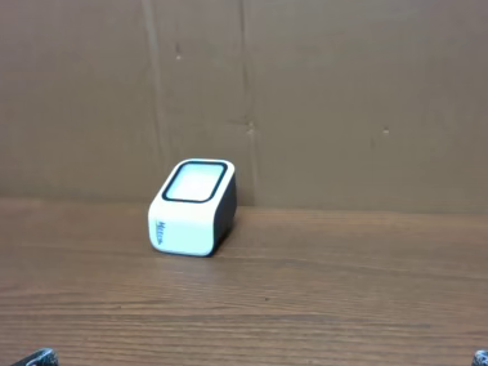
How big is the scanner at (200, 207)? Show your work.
True size ≈ 11.3 cm
Opposite edges: (153, 202), (236, 211)
Size in the image = √((236 - 153)² + (211 - 202)²) = 83 px
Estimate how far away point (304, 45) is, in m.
0.56
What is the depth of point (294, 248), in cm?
53.1
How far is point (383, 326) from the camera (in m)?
0.39
